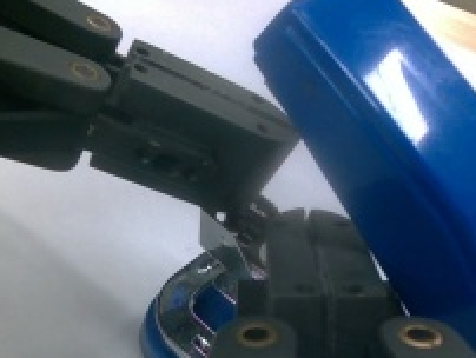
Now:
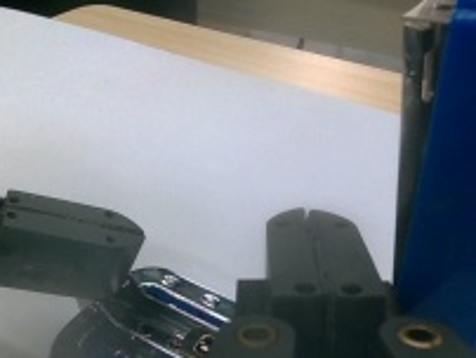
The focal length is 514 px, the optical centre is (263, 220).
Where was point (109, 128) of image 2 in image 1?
[223, 49]
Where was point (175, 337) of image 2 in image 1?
hidden
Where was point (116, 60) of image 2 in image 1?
out of view
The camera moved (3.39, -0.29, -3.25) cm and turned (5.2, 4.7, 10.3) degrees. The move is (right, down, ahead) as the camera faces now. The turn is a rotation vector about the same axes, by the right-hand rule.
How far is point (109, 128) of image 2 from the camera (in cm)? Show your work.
In image 1: (223, 49)
Lens distortion: small
Without the rotation = (223, 49) rotated by (-5.2, -4.7, -10.3) degrees = (156, 111)
Disparity in x = 156 − 109 = 47 px
Pixels from centre = 156 − 263 = -107 px
Depth = (focal length × move right − pixels from centre × move ahead) / disparity = (514 × 3.39 − (-107) × (-3.25)) / 47 = (1742.46 − 347.75) / 47 = 1394.71 / 47 = 29.7 cm
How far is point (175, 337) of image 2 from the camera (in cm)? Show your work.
In image 1: hidden, so can't triangulate
Depth by eye ≈ 15.5 cm
